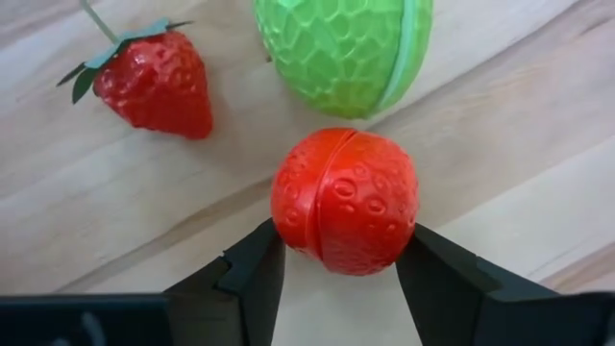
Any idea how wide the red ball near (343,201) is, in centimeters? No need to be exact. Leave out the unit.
4
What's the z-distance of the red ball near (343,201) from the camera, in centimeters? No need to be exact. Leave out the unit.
8
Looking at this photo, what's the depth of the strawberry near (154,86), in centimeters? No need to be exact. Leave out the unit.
9
